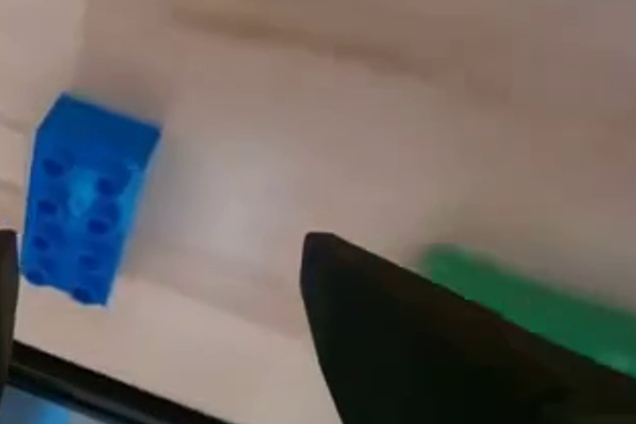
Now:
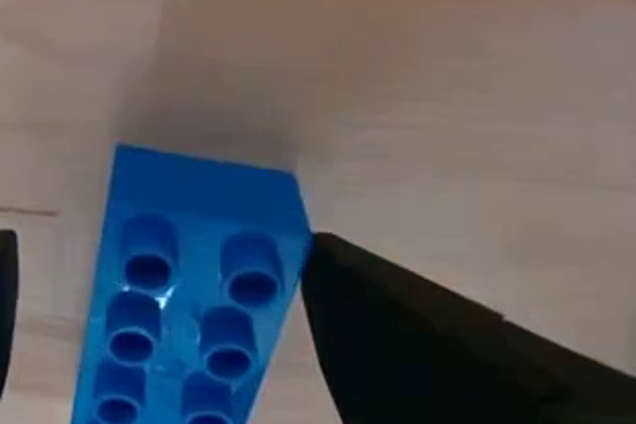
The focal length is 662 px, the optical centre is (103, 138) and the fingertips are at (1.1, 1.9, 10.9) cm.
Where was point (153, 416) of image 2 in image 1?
[59, 251]
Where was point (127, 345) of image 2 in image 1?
[44, 207]
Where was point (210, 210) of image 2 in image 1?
[91, 140]
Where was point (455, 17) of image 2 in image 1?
[246, 54]
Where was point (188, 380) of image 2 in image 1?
[77, 233]
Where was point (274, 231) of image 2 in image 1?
[128, 161]
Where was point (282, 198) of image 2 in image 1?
[140, 140]
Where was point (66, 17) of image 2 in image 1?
[31, 22]
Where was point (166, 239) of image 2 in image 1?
[61, 150]
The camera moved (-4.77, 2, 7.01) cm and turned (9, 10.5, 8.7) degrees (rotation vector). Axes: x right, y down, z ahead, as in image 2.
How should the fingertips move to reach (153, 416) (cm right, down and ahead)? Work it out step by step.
In image 1: (59, 251)
Lens distortion: small
With the camera's turn undone = (59, 251) rotated by (-9, -10.5, -8.7) degrees = (-43, 382)
Shift in x = -43 − 153 = -196 px
Pixels from centre = -43 − 103 = -146 px
Depth = (focal length × move right − pixels from centre × move ahead) ÷ shift = (662 × (-4.77) − (-146) × 7.01) ÷ (-196) = (-3157.74 − (-1023.46)) ÷ (-196) = -2134.28 ÷ (-196) = 10.9 cm
Right of the camera = (x − centre x) × depth ÷ focal length = (153 − 103) × 10.9 ÷ 662 = 0.8 cm
Down from the camera = (y − centre y) × depth ÷ focal length = (416 − 138) × 10.9 ÷ 662 = 4.6 cm
From the fingertips = (right, down, depth) − fingertips = (0.8, 4.6, 10.9) − (1.1, 1.9, 10.9) = (-0.3, 2.7, 0.0) cm
Would closing now pinch that exact spot? no
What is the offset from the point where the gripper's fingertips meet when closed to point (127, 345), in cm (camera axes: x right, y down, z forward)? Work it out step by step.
In image 1: (44, 207)
Lens distortion: small
With the camera's turn undone = (44, 207) rotated by (-9, -10.5, -8.7) degrees = (-65, 337)
Shift in x = -65 − 127 = -192 px
Pixels from centre = -65 − 103 = -168 px
Depth = (focal length × move right − pixels from centre × move ahead) ÷ shift = (662 × (-4.77) − (-168) × 7.01) ÷ (-192) = (-3157.74 − (-1177.68)) ÷ (-192) = -1980.06 ÷ (-192) = 10.3 cm
Right of the camera = (x − centre x) × depth ÷ focal length = (127 − 103) × 10.3 ÷ 662 = 0.4 cm
Down from the camera = (y − centre y) × depth ÷ focal length = (345 − 138) × 10.3 ÷ 662 = 3.2 cm
From the fingertips = (right, down, depth) − fingertips = (0.4, 3.2, 10.3) − (1.1, 1.9, 10.9) = (-0.7, 1.3, -0.6) cm
Would closing now pinch that exact spot? maybe
